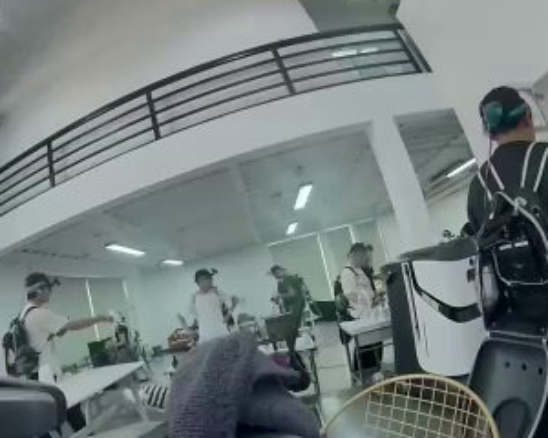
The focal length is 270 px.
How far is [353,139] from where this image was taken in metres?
3.62

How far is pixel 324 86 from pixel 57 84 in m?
3.38

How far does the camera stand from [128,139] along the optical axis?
9.646 ft

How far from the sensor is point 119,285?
508.1 centimetres

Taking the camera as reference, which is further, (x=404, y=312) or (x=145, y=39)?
(x=145, y=39)

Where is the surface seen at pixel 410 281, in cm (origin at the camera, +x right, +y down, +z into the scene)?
(96.3, 39.7, 190.2)

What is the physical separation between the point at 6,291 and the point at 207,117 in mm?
3904

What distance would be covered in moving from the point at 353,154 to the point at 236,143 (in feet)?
6.43

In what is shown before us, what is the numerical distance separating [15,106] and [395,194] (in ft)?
16.23

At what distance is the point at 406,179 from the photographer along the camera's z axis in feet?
8.74

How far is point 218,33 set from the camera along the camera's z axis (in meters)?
3.24

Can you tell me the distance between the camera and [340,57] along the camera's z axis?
313.8 centimetres

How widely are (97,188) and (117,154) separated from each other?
1.754 feet

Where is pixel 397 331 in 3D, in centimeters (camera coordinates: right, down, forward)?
(99.7, 81.8, 204.7)

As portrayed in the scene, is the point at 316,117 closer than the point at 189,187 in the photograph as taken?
Yes

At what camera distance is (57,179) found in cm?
282.7

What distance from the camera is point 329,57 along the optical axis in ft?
10.32

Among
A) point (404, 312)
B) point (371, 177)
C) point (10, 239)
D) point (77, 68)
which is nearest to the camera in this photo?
point (404, 312)

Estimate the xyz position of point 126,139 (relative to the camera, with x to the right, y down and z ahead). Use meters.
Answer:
(-1.627, -0.993, 2.935)

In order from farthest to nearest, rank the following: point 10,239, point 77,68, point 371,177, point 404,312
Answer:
point 371,177, point 77,68, point 10,239, point 404,312

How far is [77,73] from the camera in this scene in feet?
10.01

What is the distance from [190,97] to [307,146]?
4.838 ft

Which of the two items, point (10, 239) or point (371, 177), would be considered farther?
point (371, 177)
